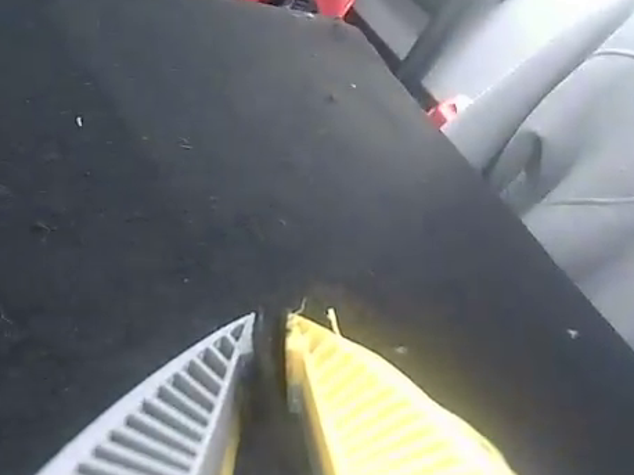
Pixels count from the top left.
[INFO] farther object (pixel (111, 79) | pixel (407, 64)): pixel (407, 64)
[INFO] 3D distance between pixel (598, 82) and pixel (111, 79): 426 millimetres
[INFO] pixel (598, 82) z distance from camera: 562 millimetres
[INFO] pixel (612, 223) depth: 545 millimetres
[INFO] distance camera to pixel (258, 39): 490 millimetres
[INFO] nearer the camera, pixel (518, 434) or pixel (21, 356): pixel (21, 356)
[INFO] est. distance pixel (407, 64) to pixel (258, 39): 2128 millimetres
